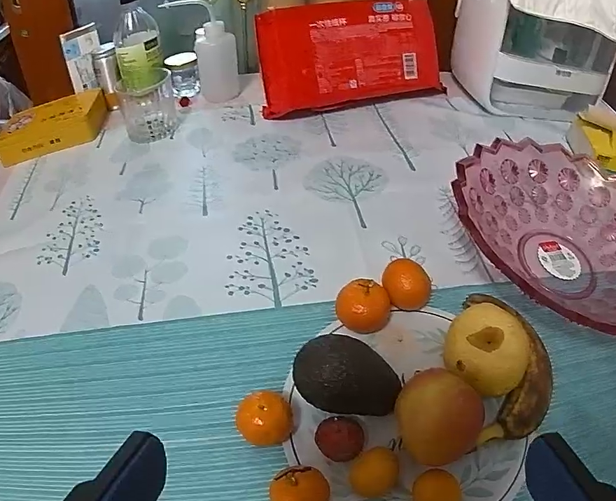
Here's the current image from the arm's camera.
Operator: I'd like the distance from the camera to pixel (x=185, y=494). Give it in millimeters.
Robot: 264
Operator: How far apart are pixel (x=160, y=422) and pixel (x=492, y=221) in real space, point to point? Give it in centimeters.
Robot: 36.8
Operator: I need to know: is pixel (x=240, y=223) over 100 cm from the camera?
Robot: no
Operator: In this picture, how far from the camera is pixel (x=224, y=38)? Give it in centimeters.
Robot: 58.8
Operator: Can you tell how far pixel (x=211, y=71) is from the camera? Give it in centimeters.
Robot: 61.4
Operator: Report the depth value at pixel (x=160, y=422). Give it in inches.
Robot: 11.9
